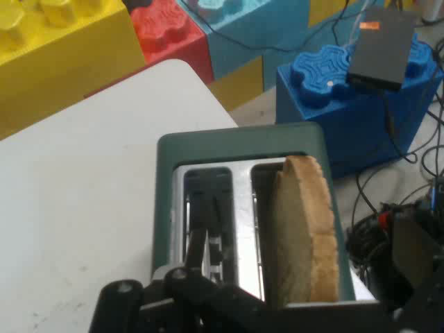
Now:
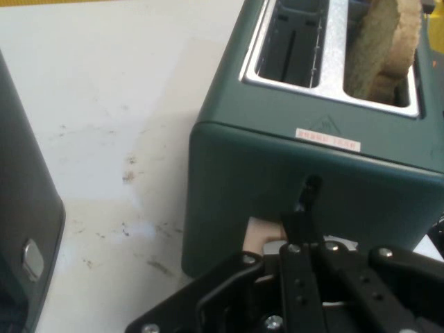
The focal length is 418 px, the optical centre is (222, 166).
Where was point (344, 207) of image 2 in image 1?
out of view
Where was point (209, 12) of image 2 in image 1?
[134, 104]
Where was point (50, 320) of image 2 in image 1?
out of view
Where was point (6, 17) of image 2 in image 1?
out of view
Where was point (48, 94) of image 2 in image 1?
[8, 279]
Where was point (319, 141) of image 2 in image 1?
out of view
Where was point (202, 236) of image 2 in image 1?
out of view
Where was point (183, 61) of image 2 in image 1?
[124, 182]
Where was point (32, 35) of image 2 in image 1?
out of view
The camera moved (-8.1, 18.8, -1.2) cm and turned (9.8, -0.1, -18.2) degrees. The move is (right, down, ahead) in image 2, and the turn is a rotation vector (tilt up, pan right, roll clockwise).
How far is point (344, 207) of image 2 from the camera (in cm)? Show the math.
Match in image 1: out of view, so can't triangulate
Depth by eye ≈ 21.1 cm
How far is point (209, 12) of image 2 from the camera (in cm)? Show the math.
Match in image 1: (134, 104)
Lens distortion: small
Without the rotation = (134, 104) rotated by (-9.8, 0.1, 18.2) degrees = (148, 151)
Shift in y = 151 - 12 = 139 px
Pixels from centre = 151 - 166 = -15 px
Depth = (focal length × move down - pixels from centre × move ahead) / shift = (418 × 18.8 - (-15) × (-1.2)) / 139 = (7858.4 - 18) / 139 = 7840.4 / 139 = 56.4 cm
